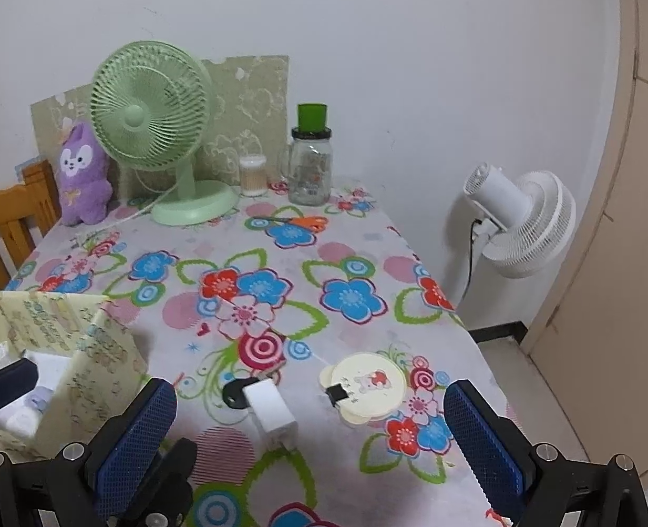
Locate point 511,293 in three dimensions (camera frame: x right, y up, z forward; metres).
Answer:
(0.743, -0.105, 1.127)

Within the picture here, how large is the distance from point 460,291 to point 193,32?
1.063m

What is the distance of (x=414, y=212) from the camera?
2.709 feet

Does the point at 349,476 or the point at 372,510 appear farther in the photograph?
the point at 349,476

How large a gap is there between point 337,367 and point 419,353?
3.68 inches

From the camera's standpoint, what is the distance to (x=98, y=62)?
0.453m

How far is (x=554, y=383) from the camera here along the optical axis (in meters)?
1.057

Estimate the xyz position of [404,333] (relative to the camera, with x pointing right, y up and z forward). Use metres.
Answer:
(0.091, -0.077, 0.349)

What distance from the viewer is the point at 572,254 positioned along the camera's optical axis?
0.966m

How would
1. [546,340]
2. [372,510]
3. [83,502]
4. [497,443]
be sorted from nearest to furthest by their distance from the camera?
[83,502], [497,443], [372,510], [546,340]

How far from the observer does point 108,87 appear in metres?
0.352

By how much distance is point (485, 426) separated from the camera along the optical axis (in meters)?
0.076

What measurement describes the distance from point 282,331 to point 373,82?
0.563 metres

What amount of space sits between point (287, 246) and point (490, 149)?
2.097 feet

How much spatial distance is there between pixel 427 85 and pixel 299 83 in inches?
11.36

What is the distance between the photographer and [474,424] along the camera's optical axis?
8.1 cm

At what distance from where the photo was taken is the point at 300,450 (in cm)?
23.2

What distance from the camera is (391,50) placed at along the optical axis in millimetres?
577

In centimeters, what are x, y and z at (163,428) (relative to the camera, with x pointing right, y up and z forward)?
(-5.4, -5.4, 8.8)

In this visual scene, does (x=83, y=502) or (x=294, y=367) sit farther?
(x=294, y=367)

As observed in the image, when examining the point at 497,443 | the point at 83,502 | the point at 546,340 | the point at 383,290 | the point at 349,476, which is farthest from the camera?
the point at 546,340

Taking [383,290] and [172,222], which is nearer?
[383,290]

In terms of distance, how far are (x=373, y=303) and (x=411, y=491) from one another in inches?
8.86
